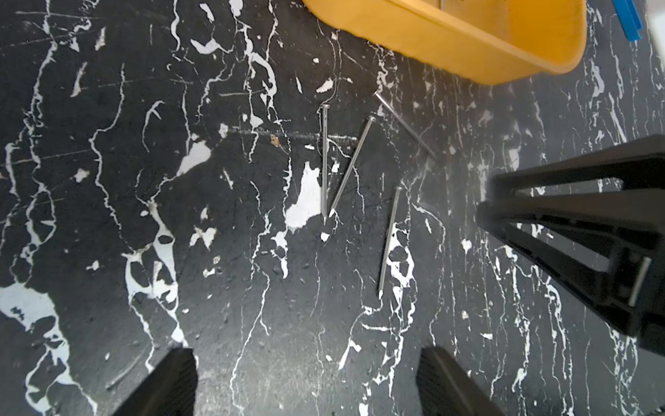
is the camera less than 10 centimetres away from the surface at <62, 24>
No.
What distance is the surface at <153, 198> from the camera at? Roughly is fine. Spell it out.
Eighteen centimetres.
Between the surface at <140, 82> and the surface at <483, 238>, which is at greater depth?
The surface at <483, 238>.
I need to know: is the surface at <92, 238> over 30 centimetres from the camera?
No.
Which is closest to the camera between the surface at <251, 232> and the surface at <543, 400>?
The surface at <251, 232>.
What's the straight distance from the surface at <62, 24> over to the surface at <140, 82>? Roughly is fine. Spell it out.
Four centimetres.
